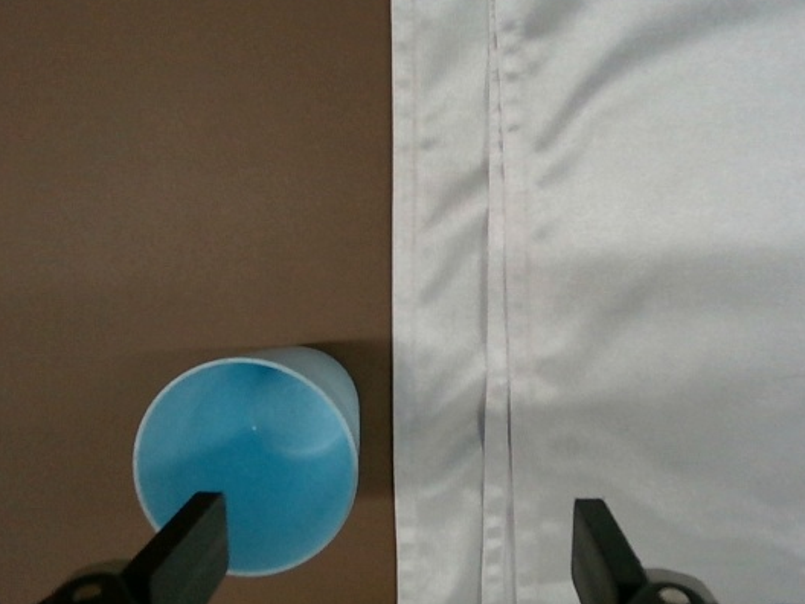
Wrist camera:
Going by the hand-eye camera, the hand must shift toward the white satin cloth near [657, 130] up.
To be level with the white satin cloth near [657, 130], the gripper must still advance 117 mm.
Measured left/right from the fingertips, the light-blue cup near [258, 427] sits 76 mm to the left.
